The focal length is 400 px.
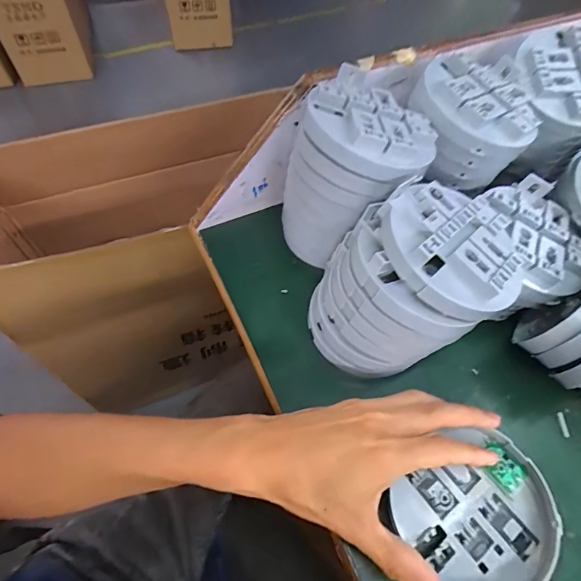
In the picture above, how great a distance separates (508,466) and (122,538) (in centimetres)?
39.1

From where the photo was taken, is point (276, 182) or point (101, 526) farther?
point (101, 526)

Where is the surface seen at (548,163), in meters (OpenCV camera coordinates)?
(0.258, -0.128, 0.392)

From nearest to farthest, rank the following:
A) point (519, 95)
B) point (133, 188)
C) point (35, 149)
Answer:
point (519, 95) → point (35, 149) → point (133, 188)

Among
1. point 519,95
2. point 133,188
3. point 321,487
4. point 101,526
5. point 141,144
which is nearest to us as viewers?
point 321,487

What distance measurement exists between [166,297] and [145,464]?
44.0 centimetres

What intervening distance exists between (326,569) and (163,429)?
78.1 centimetres

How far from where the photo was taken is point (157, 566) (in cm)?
43.0

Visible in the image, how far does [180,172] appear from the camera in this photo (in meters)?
0.845

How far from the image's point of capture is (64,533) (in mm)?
453

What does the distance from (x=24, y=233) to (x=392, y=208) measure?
0.768 m

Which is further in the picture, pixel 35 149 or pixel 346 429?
pixel 35 149

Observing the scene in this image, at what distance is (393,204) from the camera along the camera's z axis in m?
0.268

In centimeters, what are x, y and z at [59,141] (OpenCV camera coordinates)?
(-38.2, -24.8, 66.0)

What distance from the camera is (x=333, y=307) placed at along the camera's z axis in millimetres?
311

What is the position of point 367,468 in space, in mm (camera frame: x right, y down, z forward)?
(48, 109, 256)

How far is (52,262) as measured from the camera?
52.9 centimetres

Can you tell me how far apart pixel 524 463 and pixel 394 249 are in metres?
0.177

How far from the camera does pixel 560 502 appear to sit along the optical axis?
0.297 m

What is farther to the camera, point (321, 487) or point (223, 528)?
point (223, 528)

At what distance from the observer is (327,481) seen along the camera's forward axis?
25.7 centimetres

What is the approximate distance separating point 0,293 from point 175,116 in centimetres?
40.4

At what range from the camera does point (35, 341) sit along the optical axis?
639mm
